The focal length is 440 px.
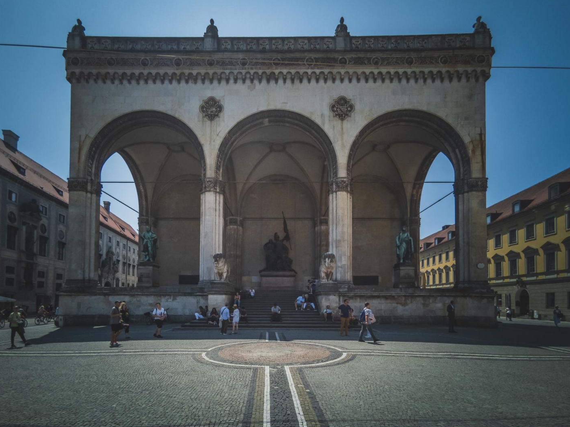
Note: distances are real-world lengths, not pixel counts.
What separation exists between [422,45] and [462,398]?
70.6 ft

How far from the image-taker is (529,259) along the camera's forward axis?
41.4 metres

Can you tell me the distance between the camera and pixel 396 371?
10.2 m

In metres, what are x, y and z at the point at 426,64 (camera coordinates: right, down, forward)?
(7.82, -8.27, 24.50)

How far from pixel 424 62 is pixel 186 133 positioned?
13.8 m

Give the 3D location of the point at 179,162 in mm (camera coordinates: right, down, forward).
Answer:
(-7713, -3761, 32489)

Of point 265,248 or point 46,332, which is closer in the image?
point 46,332

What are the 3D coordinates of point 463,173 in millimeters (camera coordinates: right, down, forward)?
(9893, -2229, 24453)

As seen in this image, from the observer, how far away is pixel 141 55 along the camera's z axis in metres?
24.6

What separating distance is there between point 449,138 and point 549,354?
14.2 meters

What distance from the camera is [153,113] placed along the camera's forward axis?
24.9 m

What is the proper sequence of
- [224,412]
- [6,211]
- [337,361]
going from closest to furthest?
[224,412], [337,361], [6,211]

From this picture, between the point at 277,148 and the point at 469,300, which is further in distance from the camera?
the point at 277,148

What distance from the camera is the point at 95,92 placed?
81.7 ft

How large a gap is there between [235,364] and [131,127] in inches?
733

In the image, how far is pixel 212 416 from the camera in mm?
6701

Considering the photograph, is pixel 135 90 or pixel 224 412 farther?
pixel 135 90

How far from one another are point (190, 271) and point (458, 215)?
63.8 feet

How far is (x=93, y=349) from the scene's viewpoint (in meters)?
13.6

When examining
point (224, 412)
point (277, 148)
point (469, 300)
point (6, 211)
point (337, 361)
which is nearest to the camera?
point (224, 412)

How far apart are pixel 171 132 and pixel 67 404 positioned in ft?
75.2

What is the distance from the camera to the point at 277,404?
7301mm

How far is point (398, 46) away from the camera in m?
24.7
